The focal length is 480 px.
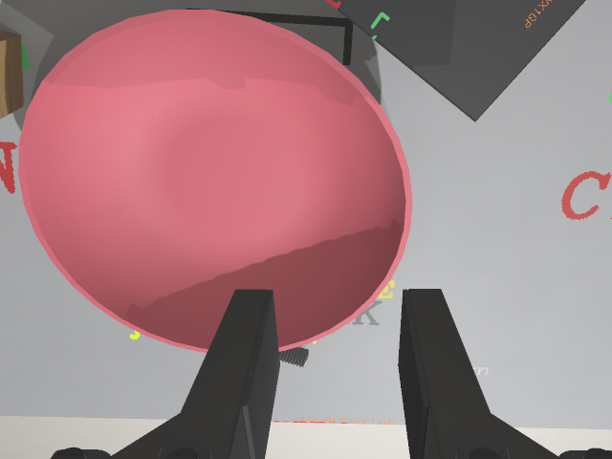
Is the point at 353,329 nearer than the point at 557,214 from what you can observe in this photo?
No

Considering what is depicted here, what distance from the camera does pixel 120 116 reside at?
22.2 cm

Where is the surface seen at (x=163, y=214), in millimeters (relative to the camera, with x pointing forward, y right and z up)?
(257, -75, 8)

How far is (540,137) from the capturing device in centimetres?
22.9

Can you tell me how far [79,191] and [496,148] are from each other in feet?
0.67

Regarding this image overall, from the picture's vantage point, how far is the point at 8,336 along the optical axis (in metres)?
0.31

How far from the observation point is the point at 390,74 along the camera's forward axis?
0.22 m

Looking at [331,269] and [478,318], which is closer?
[331,269]

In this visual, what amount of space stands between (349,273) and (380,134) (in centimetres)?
8.0

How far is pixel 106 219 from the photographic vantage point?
0.25m

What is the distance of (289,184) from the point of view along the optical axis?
24.4 centimetres

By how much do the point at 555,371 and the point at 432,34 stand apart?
0.26 metres

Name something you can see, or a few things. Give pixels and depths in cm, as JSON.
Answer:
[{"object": "bowl", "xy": [213, 177], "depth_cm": 24.5}]

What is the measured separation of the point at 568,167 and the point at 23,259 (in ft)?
0.99

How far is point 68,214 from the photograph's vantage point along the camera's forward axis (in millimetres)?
232

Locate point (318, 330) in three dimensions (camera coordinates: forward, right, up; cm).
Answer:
(25.0, 0.7, -5.3)

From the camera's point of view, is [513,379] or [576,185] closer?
[576,185]

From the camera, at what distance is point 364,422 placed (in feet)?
1.13
